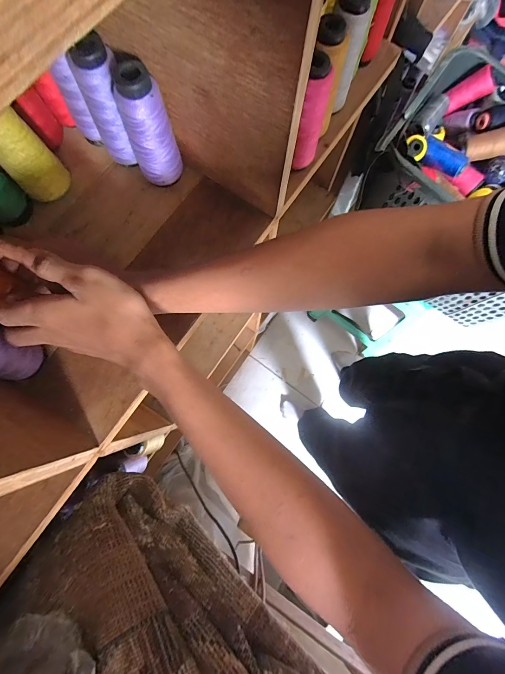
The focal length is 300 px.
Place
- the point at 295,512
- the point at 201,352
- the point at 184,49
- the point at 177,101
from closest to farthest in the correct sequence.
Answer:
1. the point at 295,512
2. the point at 184,49
3. the point at 177,101
4. the point at 201,352

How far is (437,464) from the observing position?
332mm

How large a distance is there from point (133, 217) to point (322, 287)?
0.255 metres

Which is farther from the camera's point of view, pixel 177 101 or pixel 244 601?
pixel 244 601

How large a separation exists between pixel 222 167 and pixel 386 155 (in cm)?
43.9

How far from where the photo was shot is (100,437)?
0.310m

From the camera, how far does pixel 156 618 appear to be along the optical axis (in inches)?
11.46

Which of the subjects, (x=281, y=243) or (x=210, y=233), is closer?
(x=281, y=243)

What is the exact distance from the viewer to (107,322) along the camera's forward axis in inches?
9.10

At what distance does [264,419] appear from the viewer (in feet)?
4.199

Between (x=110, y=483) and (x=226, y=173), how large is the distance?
41.1 cm

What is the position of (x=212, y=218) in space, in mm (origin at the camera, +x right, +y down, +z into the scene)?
(-49, -145, 369)

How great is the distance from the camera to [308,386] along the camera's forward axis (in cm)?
130.3

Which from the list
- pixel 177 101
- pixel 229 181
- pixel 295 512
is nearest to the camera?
pixel 295 512

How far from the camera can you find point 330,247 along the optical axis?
22.8cm

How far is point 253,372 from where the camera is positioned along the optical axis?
1281 millimetres

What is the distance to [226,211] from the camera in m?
0.371

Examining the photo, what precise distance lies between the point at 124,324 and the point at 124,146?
238mm

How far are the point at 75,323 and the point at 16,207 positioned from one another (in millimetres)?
212

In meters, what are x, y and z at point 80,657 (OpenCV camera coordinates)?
(-0.166, 0.311, 0.292)

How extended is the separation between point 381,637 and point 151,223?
16.59 inches

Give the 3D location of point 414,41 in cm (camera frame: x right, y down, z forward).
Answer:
(26.1, -47.6, 48.5)
